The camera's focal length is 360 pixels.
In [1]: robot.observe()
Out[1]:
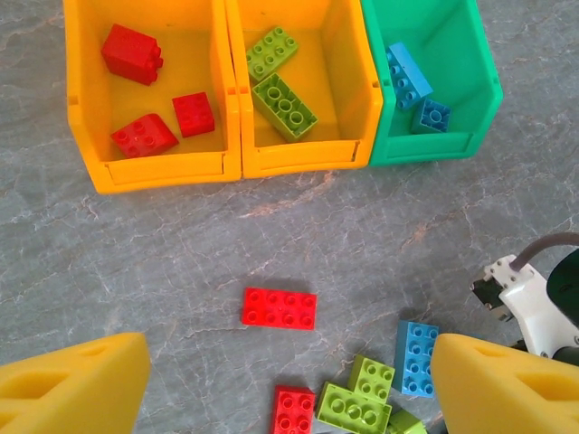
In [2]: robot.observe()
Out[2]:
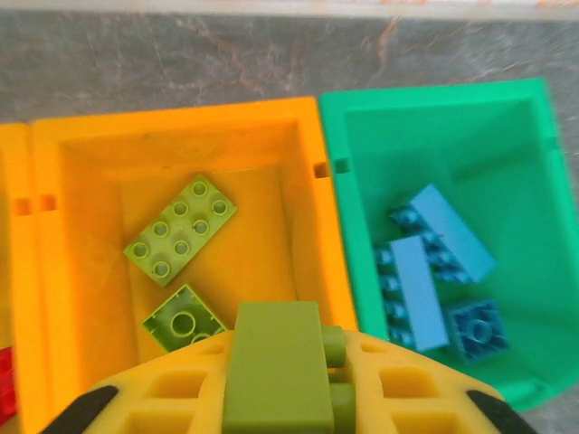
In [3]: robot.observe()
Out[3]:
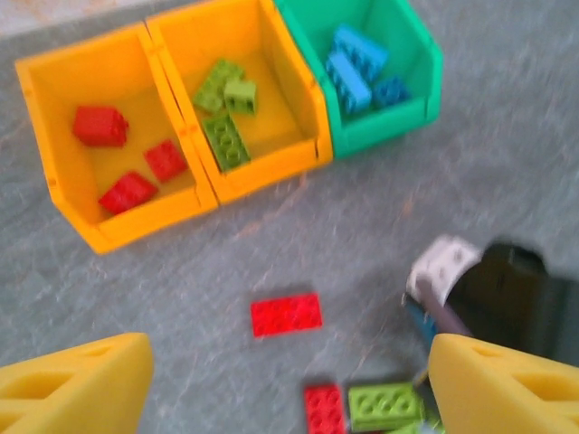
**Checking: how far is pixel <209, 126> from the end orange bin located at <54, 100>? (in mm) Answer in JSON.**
{"answer_mm": 148}

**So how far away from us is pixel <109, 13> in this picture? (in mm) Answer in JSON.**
{"answer_mm": 425}

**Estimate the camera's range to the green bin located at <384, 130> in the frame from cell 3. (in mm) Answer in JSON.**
{"answer_mm": 355}

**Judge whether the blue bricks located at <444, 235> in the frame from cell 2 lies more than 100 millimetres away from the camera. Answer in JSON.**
{"answer": true}

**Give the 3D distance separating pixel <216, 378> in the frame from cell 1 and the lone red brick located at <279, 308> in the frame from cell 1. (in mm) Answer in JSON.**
{"answer_mm": 82}

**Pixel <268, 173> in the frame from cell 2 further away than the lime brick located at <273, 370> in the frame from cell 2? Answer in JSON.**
{"answer": true}

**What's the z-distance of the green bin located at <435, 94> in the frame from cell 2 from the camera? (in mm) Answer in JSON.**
{"answer_mm": 171}

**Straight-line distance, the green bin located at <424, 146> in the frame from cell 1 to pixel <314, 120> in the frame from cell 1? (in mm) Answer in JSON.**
{"answer_mm": 109}

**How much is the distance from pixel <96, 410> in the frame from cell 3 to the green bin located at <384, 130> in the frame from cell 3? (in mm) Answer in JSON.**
{"answer_mm": 341}

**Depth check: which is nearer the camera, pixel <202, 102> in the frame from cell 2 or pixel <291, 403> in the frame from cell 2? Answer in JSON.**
{"answer": "pixel <291, 403> in the frame from cell 2"}

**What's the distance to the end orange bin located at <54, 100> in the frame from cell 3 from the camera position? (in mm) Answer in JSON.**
{"answer_mm": 341}

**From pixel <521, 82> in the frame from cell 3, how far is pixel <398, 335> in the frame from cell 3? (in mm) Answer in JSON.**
{"answer_mm": 331}

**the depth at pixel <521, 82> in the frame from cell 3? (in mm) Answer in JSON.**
{"answer_mm": 417}

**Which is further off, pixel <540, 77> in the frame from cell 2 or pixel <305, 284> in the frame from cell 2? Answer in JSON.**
{"answer": "pixel <540, 77> in the frame from cell 2"}

